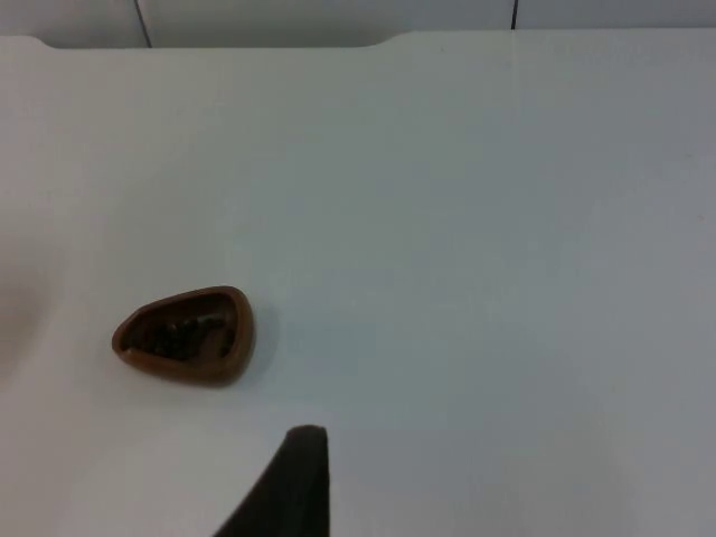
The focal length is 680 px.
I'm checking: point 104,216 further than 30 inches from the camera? No
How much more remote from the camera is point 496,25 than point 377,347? Roughly 9.7 inches
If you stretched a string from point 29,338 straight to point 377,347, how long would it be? Roughly 9.8 inches
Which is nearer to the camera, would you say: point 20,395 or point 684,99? Point 20,395
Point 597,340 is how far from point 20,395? Roughly 15.3 inches
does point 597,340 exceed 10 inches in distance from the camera Yes
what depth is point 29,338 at Roughly 19.4 inches
